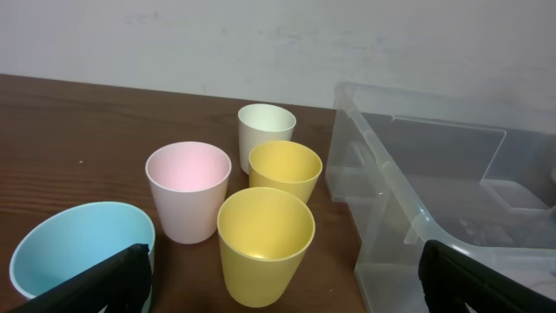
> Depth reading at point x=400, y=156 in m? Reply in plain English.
Somewhere near 0.430 m.
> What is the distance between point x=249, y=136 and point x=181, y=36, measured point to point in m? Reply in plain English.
About 0.306 m apart.
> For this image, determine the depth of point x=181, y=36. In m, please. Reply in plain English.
It's 0.521 m away.
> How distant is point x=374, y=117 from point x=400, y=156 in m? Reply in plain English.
Close to 0.084 m.
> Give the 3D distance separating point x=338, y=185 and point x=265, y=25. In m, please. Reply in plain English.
Close to 0.341 m.
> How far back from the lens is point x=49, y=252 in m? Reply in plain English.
About 0.186 m from the camera.
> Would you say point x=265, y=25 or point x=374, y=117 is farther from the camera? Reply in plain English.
point x=265, y=25
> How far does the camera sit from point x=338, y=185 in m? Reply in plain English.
It's about 0.358 m away.
